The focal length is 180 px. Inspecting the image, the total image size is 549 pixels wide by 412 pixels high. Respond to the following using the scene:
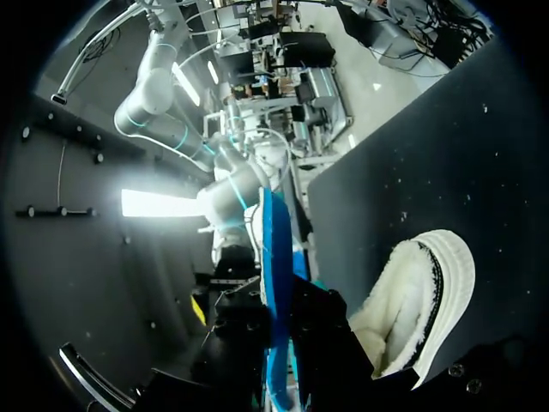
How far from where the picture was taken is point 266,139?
353.5cm

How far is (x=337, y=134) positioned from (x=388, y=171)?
6.140 ft

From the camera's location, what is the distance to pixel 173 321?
2617 millimetres

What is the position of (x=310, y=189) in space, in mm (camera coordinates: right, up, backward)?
(113, 80, -652)

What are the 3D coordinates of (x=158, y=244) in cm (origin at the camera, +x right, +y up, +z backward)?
(-225.5, -61.2, -278.1)

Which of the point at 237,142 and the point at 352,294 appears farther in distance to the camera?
the point at 237,142

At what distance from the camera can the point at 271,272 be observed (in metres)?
0.081

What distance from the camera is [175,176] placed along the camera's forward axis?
3.435 metres

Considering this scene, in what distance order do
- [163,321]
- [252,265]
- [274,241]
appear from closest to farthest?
[274,241]
[252,265]
[163,321]

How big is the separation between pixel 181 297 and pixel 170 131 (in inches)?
149.78

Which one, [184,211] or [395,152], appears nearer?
[395,152]

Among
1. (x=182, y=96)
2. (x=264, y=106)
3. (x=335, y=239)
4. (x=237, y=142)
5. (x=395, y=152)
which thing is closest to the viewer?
(x=395, y=152)

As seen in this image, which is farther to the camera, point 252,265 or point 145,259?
point 145,259

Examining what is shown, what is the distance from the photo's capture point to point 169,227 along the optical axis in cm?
319.4

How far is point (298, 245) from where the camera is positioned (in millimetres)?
1473

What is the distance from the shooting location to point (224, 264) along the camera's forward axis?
0.291 m

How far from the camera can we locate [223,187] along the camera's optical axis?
0.400 metres

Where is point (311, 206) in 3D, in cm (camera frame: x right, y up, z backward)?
(12.1, 1.8, -68.3)

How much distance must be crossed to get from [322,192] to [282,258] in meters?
0.439

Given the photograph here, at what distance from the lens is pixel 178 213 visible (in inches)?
101.69

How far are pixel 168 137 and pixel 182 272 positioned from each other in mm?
3754

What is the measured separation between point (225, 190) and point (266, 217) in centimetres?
33.4

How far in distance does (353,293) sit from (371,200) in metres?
0.220
